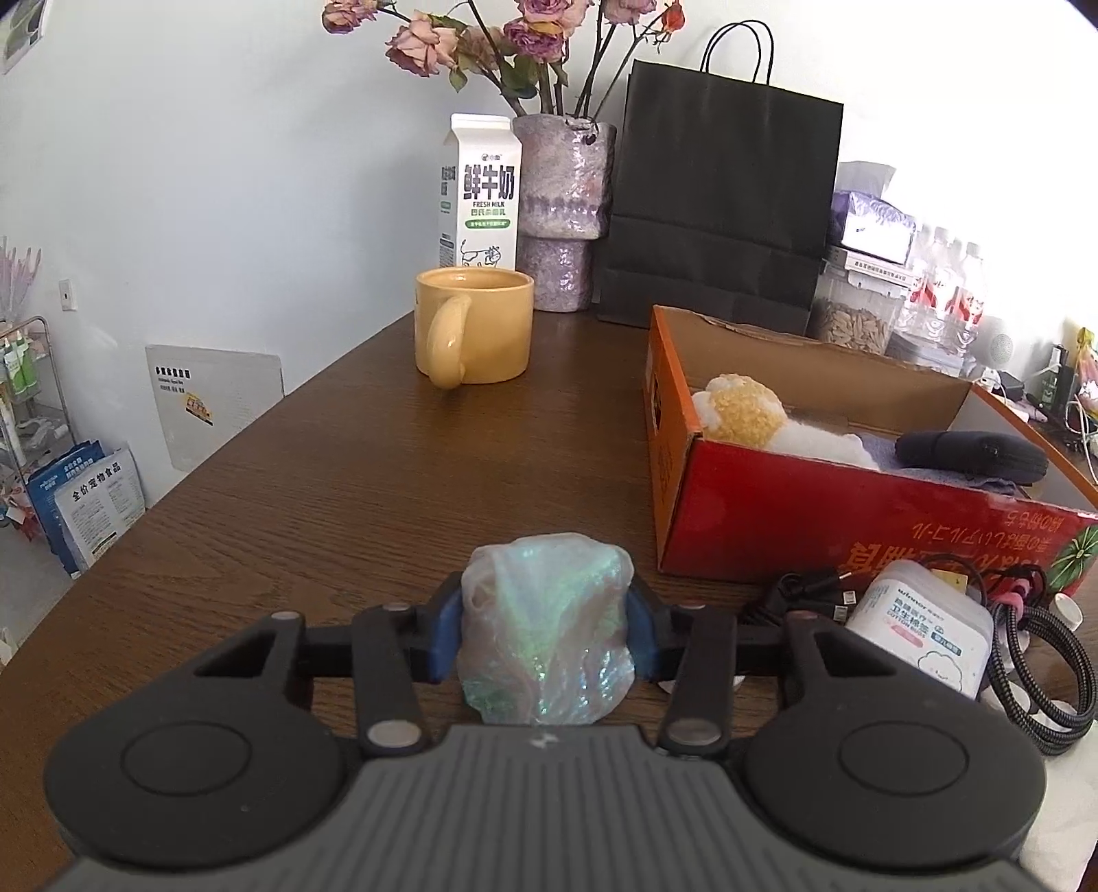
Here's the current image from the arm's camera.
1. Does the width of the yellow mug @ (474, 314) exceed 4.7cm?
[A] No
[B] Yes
[B] Yes
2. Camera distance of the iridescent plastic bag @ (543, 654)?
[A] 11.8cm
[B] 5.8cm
[A] 11.8cm
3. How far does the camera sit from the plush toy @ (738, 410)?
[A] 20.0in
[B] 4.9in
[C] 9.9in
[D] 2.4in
[C] 9.9in
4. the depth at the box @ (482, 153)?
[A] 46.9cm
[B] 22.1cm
[A] 46.9cm
